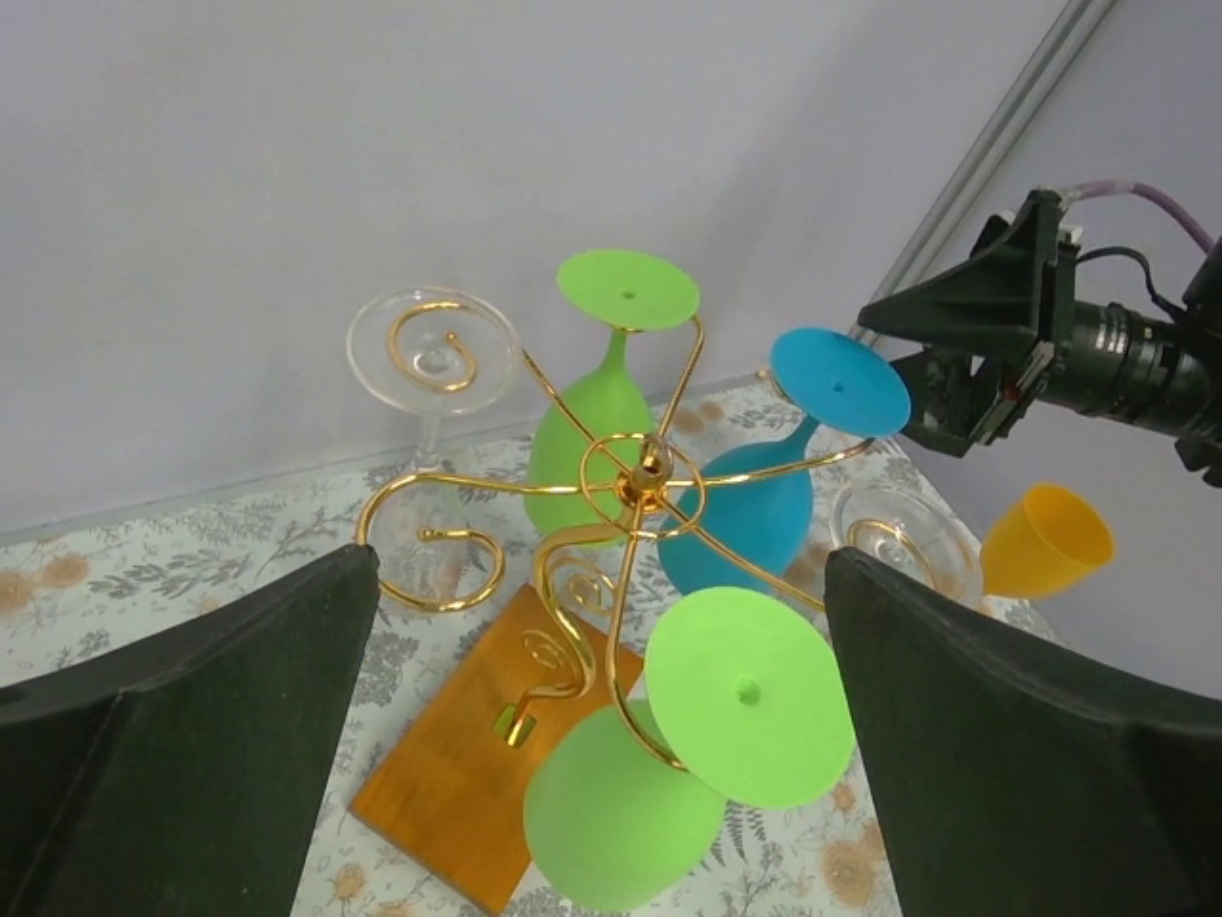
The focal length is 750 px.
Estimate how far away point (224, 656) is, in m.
0.092
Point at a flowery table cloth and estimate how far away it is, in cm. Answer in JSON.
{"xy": [90, 591], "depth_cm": 53.9}
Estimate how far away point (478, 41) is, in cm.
44.1
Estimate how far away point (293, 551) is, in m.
0.602
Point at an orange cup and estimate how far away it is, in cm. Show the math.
Location: (1051, 543)
Opposite edges: (999, 595), (1090, 505)
Span in the image = sqrt((1090 - 999)**2 + (595 - 505)**2) = 128 px
Physical span ~ 11.0 cm
Depth = focal length * physical span / span in the image = 750 * 11.0 / 128 = 64.5 cm
